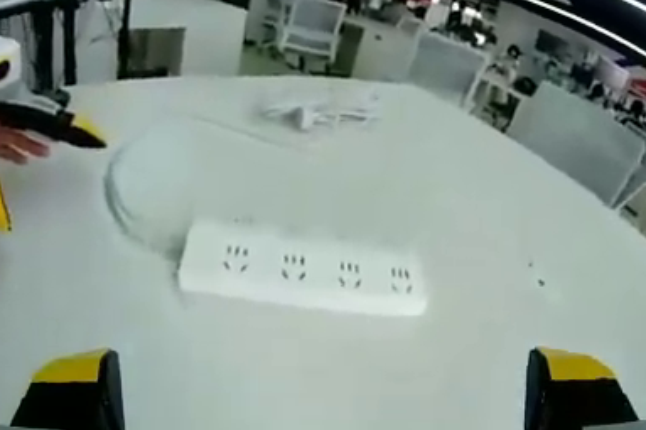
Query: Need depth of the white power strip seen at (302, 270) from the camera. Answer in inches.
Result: Somewhere near 10.8in.
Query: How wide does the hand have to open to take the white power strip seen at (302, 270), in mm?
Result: Just about 56mm.
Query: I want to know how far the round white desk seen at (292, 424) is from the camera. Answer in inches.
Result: Roughly 7.5in from the viewpoint.
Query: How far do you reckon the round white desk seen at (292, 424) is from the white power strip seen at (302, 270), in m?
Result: About 0.118m apart.
